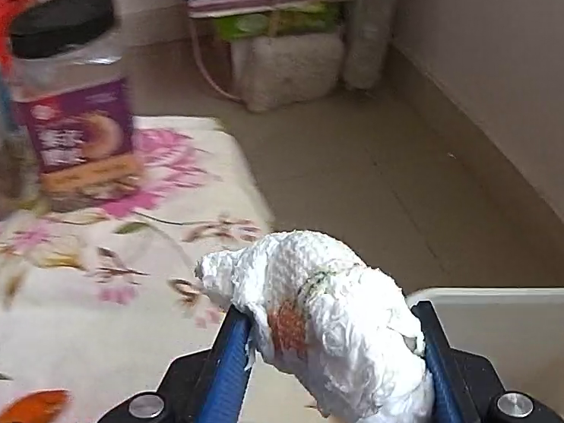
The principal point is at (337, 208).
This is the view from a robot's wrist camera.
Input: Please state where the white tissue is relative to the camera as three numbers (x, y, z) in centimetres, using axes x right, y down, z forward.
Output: (0.0, 2.4, 9.3)
